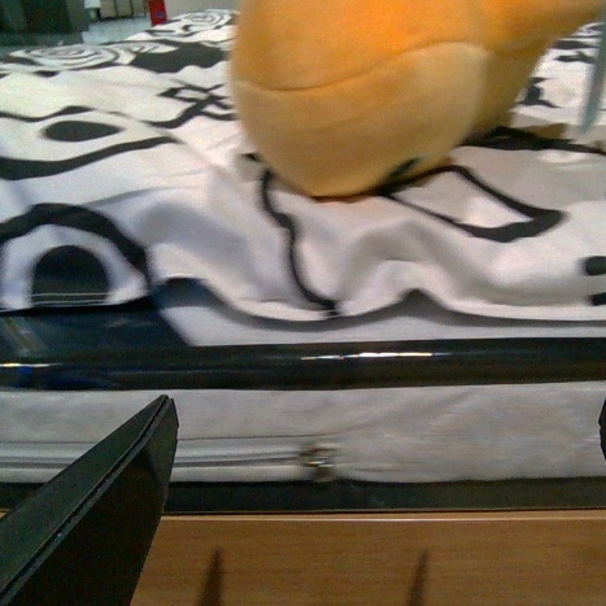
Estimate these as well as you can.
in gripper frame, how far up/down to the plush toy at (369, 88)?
up: 4.2 centimeters
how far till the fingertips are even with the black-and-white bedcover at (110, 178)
13.2 centimeters
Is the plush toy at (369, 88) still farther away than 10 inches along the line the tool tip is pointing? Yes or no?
no
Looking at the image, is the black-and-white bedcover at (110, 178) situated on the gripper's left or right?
left
